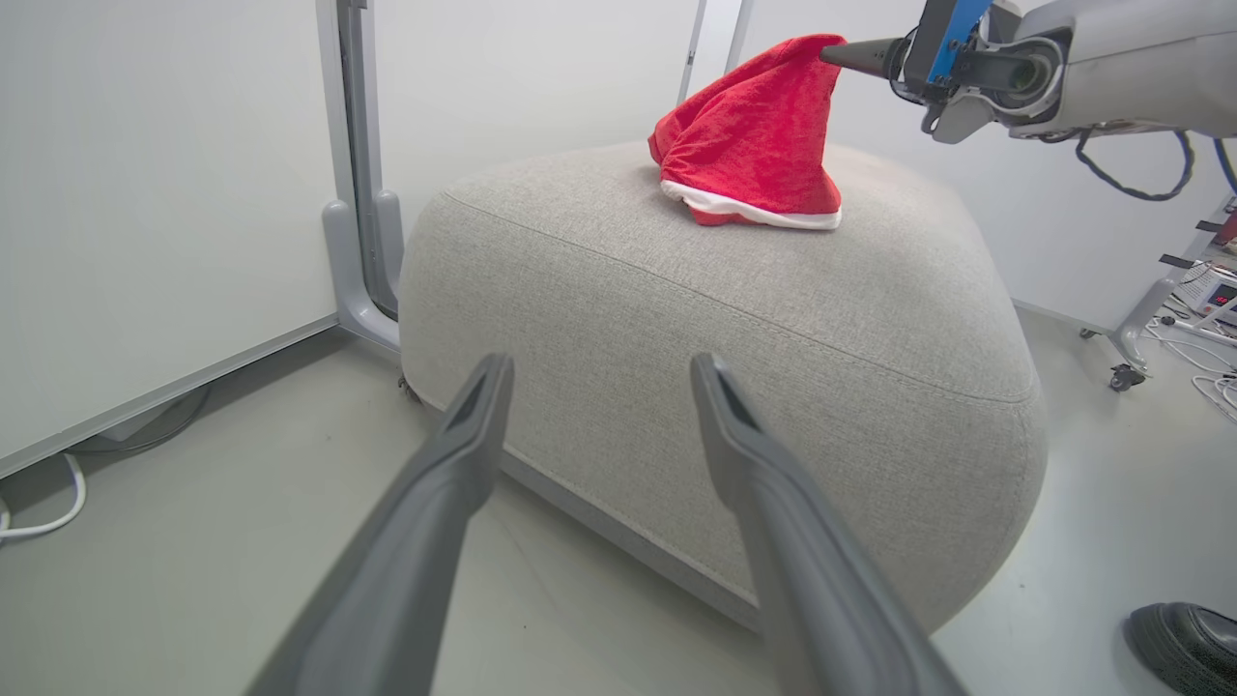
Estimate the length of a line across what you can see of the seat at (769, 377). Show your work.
Actual size ≈ 54.1 cm
Edge pixels: (400, 340), (1043, 405)
Size in the image = √((1043 - 400)² + (405 - 340)²) = 646 px
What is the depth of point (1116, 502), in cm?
73.5
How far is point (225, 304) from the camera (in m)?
0.54
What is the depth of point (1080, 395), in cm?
100.5
